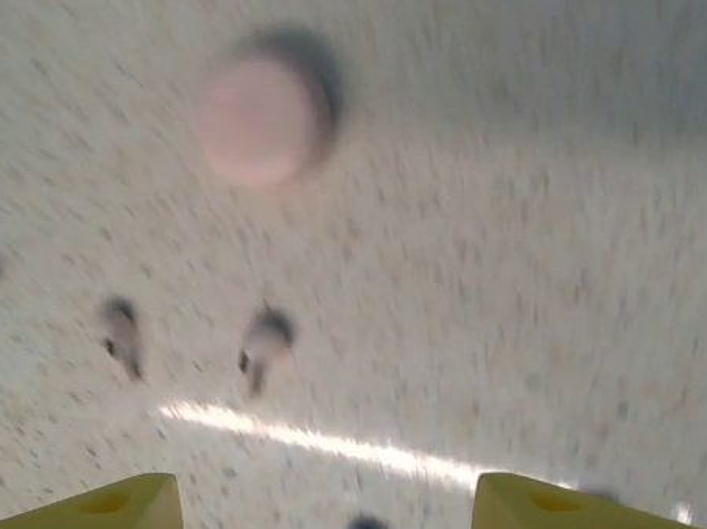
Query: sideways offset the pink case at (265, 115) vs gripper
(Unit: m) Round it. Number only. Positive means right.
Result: -0.02
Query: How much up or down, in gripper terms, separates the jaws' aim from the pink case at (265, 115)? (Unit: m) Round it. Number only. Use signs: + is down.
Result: -0.03
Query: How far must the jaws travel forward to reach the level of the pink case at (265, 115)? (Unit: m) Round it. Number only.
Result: 0.14
